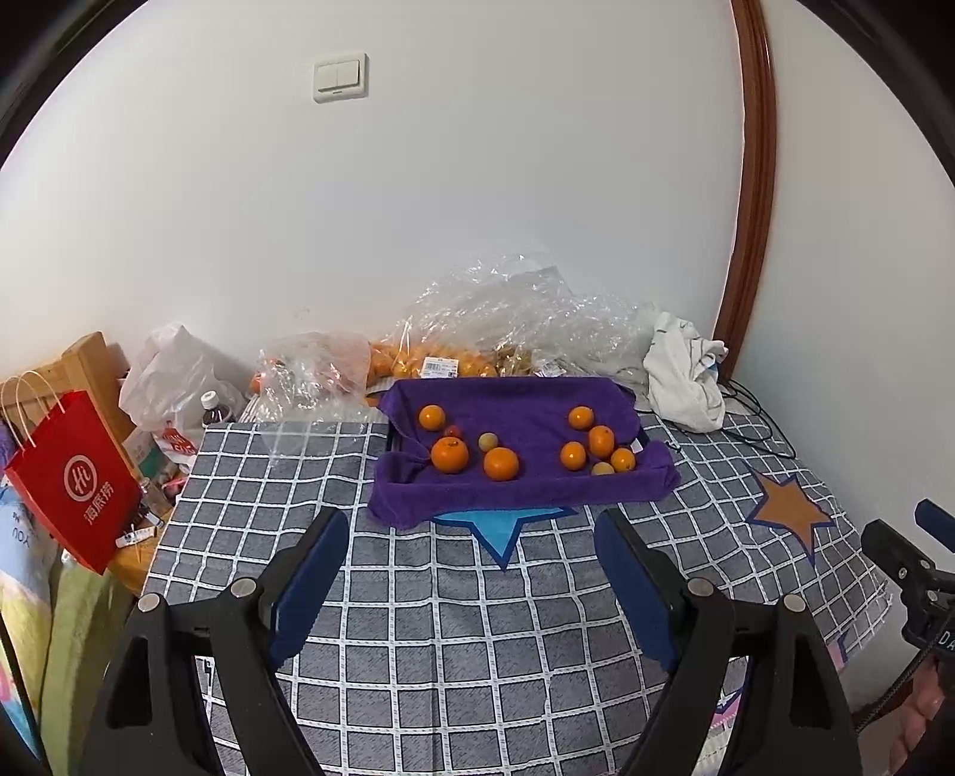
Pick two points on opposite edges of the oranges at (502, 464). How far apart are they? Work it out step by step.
Physical size ≈ 4.1 cm
Opposite edges: (483, 464), (519, 464)
Apparent size = 519 - 483 = 36 px
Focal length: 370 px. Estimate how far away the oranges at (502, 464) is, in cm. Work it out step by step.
Depth = focal length * physical size / apparent size = 370 * 4.1 / 36 = 42.1 cm
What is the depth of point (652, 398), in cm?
54.0
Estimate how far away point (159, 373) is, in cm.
43.4
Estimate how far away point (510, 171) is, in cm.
50.4
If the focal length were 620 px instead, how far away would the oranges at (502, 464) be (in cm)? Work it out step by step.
Depth = focal length * physical size / apparent size = 620 * 4.1 / 36 = 70.6 cm
